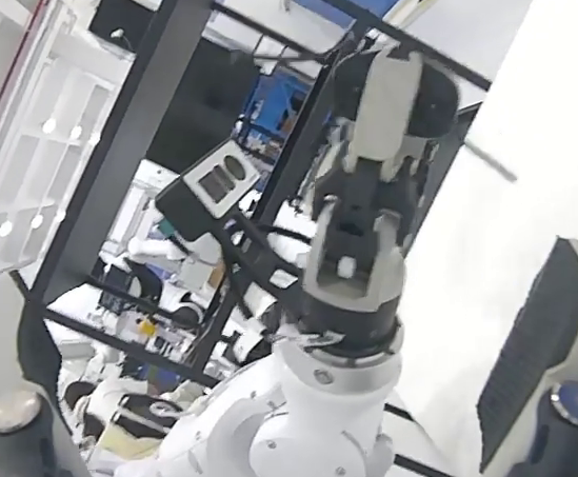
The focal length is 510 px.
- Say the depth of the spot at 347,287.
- Estimated at 9.9 inches.
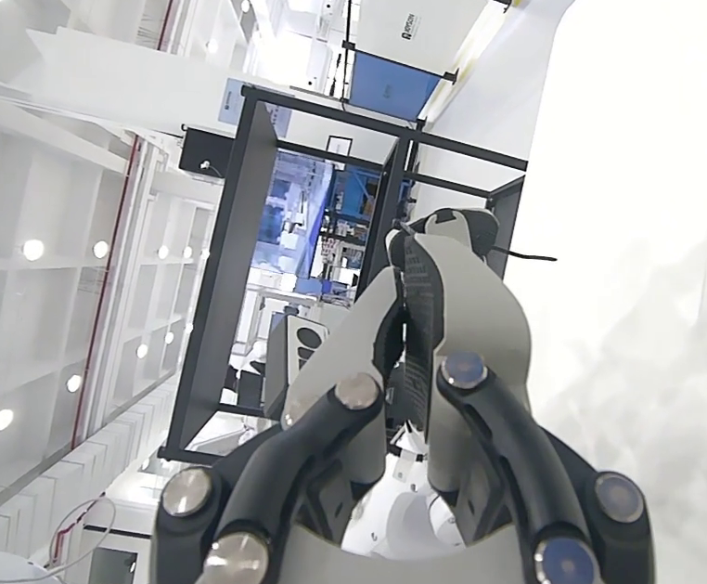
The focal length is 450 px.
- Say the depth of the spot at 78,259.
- Estimated at 182.9 inches.
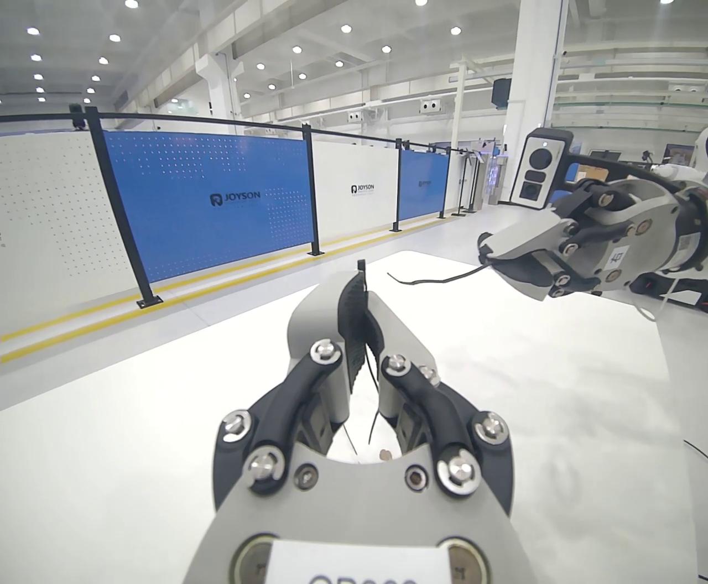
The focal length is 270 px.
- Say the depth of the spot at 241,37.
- Estimated at 158.5 inches.
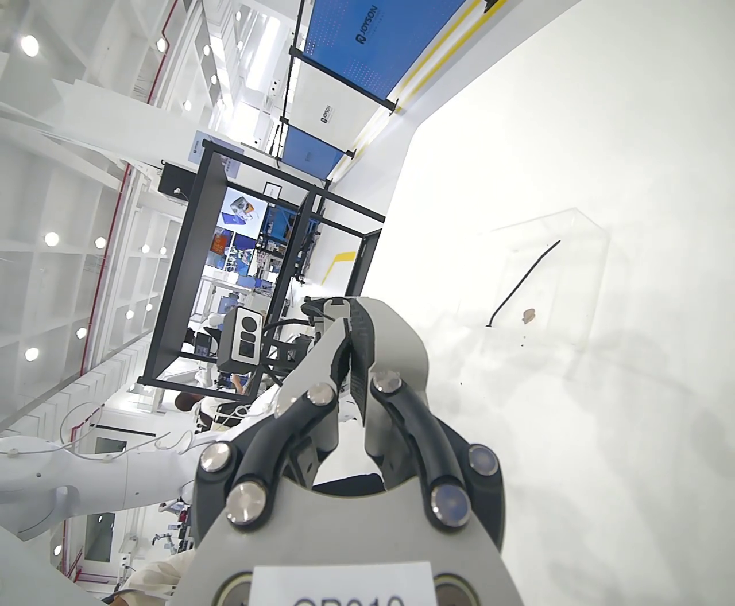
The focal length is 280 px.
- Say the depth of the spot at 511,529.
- Estimated at 8.0 inches.
